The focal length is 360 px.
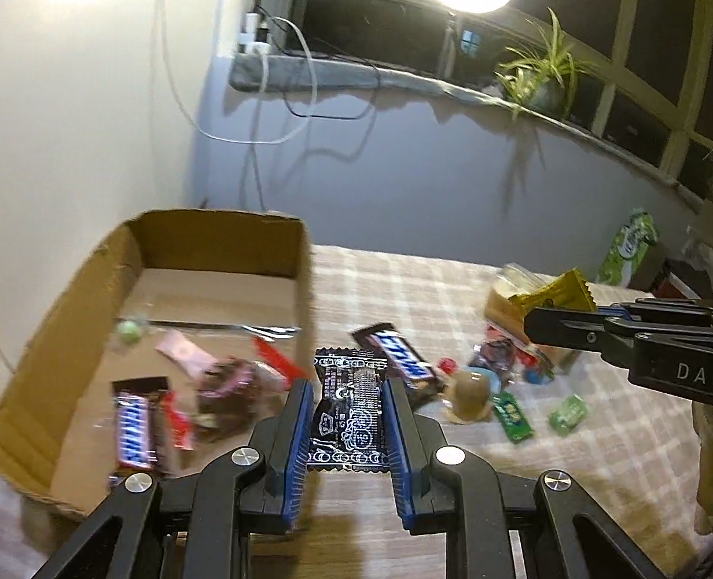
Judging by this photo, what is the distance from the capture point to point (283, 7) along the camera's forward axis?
40.37 inches

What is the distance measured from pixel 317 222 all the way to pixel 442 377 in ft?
1.962

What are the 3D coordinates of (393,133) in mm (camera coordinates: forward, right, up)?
(692, 78, 325)

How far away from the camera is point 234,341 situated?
25.5cm

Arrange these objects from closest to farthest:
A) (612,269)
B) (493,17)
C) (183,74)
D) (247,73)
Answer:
1. (183,74)
2. (247,73)
3. (612,269)
4. (493,17)

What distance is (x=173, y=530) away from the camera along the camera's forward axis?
6.0 centimetres

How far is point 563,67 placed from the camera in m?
0.635

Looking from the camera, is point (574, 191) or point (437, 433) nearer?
point (437, 433)

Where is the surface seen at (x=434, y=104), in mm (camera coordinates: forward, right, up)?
(657, 164, 383)

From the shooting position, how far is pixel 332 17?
3.614 ft

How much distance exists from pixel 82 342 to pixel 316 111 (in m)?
0.615

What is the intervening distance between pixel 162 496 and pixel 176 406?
0.523ft

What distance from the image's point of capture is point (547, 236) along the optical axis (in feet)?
2.830

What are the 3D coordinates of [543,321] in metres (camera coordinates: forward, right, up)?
(0.157, 0.091, -0.015)

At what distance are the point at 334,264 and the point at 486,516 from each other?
12.62 inches

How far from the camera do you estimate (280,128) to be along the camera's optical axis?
665 mm

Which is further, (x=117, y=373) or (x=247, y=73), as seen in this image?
(x=247, y=73)

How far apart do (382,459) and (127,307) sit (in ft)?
0.841

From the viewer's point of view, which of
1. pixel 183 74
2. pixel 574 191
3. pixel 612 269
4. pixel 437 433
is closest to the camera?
pixel 437 433

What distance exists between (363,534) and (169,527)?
13.8 cm

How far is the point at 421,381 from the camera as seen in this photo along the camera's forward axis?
239 millimetres

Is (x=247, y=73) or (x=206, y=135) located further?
(x=206, y=135)

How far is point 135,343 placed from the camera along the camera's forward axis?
0.233 meters
